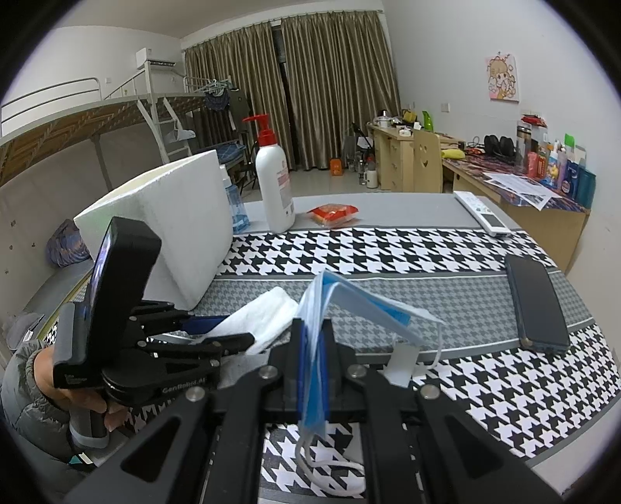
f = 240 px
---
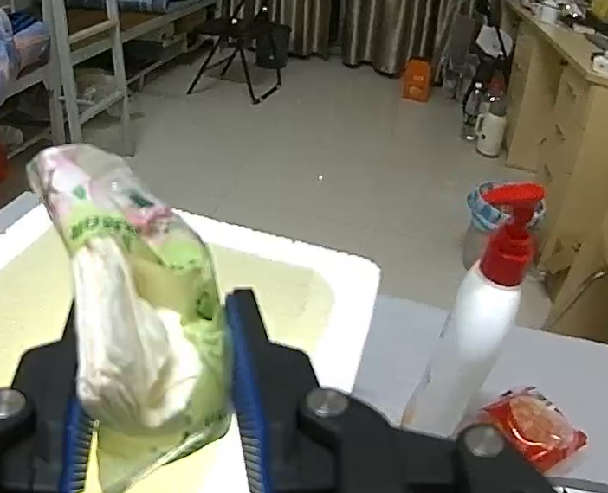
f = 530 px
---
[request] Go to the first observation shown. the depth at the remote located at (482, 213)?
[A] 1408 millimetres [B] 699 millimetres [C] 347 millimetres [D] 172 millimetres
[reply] [C]
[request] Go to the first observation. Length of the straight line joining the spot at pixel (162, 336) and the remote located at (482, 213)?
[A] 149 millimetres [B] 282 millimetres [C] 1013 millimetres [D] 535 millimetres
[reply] [D]
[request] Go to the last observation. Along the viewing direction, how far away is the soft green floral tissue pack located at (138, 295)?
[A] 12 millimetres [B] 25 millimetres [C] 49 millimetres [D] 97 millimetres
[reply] [D]
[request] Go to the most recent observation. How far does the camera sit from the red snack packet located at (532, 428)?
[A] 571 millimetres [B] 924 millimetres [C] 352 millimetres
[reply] [C]
